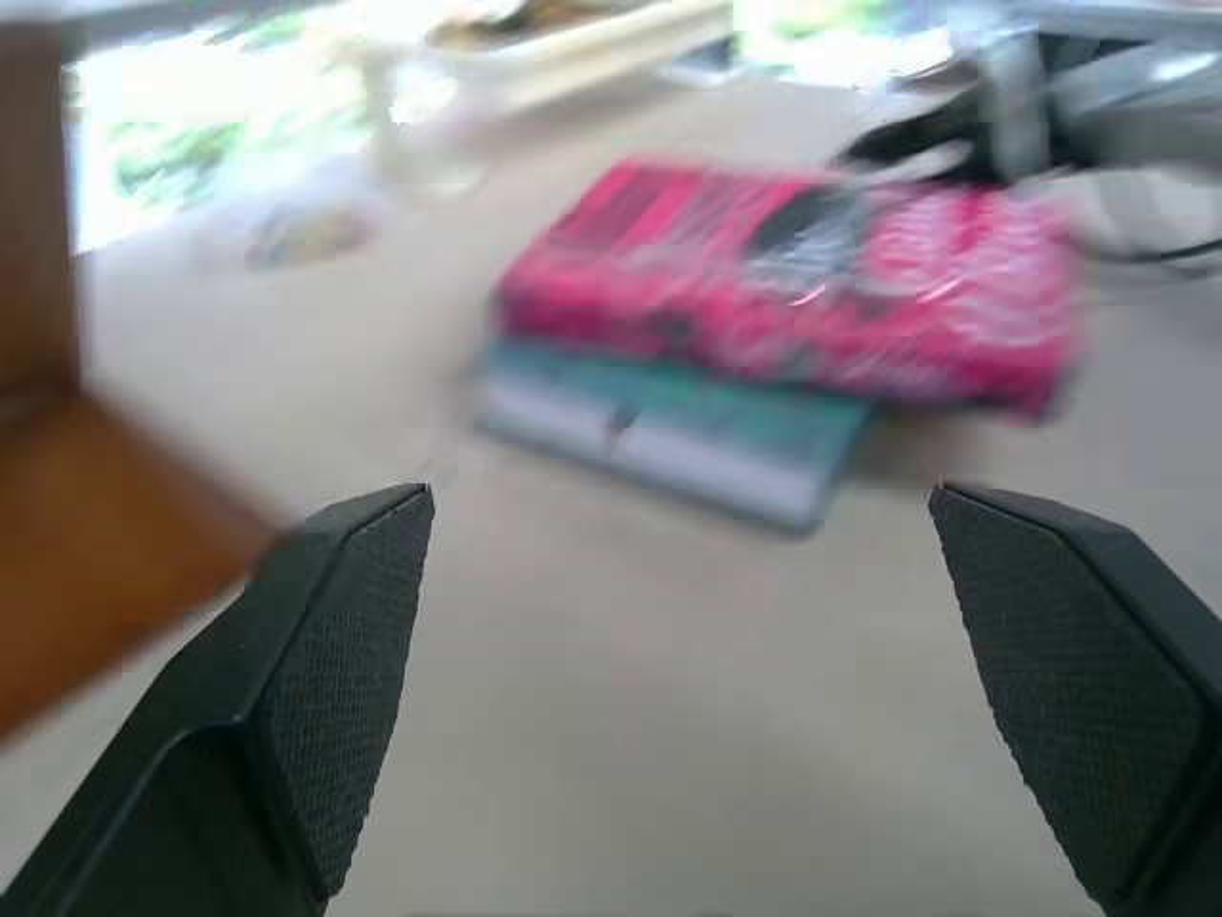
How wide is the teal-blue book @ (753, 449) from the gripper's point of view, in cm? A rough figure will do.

5 cm

